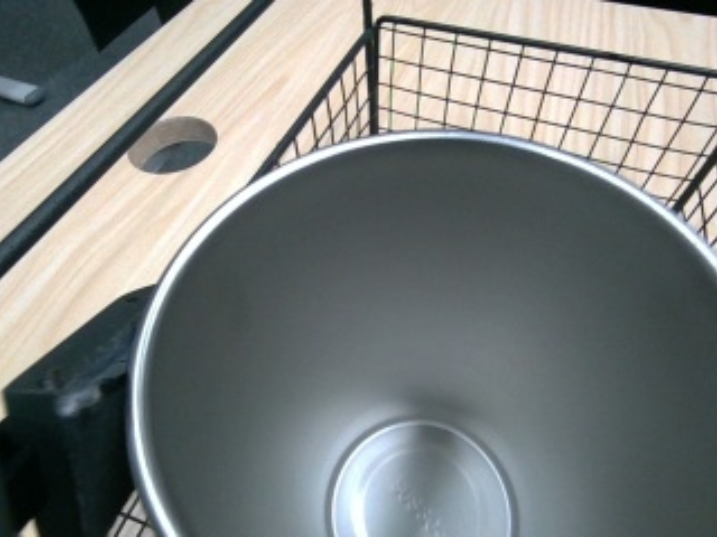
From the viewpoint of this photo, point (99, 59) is 1.61 m away.
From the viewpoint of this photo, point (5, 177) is 0.27 m away.
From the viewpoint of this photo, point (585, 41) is 0.33 m away.
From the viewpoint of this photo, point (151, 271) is 0.23 m away.
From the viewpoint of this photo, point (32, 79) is 1.55 m away.
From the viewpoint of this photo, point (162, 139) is 0.28 m away.
